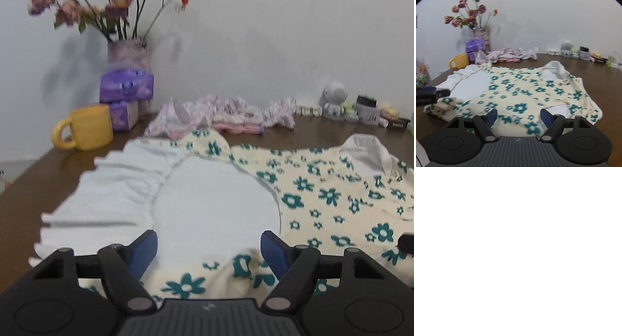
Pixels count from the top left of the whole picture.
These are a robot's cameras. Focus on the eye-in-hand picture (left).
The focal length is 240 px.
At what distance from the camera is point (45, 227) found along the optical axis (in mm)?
225

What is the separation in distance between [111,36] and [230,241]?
65.4 cm

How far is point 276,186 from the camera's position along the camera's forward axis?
30.0cm

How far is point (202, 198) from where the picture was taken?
0.914 feet

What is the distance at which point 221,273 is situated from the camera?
0.138 meters

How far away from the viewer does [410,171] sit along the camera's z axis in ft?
0.968

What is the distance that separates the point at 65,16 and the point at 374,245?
2.327 feet

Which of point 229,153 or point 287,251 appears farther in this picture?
point 229,153

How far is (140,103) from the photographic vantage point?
2.140 feet

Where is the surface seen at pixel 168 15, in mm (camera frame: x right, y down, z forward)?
(-123, -493, 636)

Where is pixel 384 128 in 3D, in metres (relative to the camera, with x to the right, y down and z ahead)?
(0.666, -0.160, 0.689)

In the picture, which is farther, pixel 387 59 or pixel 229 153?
pixel 387 59

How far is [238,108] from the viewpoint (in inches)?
25.65

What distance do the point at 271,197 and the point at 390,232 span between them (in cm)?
15.9

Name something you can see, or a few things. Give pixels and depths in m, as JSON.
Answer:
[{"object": "brown table", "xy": [13, 219], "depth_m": 0.232}, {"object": "dress", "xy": [321, 197], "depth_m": 0.274}, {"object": "small white robot toy", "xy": [333, 99], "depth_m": 0.706}, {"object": "yellow mug", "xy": [86, 128], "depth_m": 0.430}]

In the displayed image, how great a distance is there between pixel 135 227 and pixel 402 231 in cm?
30.5

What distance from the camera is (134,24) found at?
1.882ft

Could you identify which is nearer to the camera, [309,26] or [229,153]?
[229,153]
